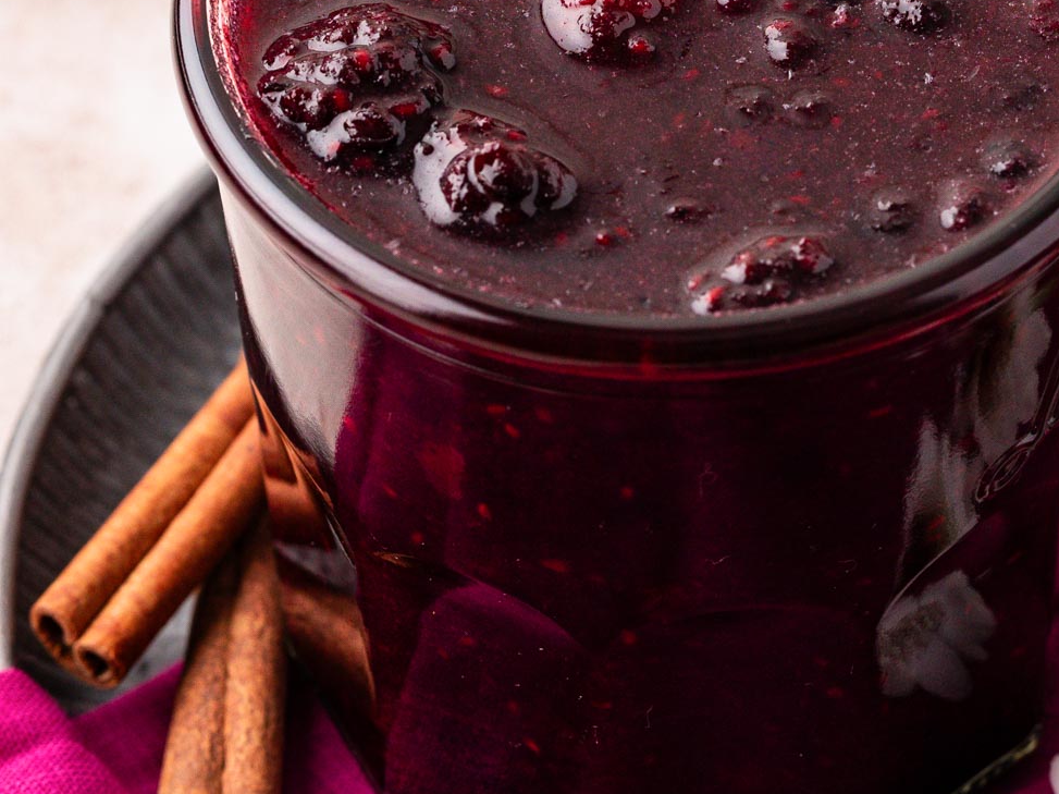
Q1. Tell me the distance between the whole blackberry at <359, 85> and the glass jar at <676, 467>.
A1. about 4.3 cm

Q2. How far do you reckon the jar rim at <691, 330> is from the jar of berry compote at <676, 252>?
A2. about 1.4 cm

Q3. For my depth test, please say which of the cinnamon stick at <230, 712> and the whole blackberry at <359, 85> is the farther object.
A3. the cinnamon stick

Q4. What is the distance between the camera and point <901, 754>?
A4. about 31.4 cm

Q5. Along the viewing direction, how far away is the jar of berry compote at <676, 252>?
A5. about 27.0 cm

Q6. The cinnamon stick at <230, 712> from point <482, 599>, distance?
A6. about 4.8 cm

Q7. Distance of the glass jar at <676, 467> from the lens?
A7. about 27.0 cm

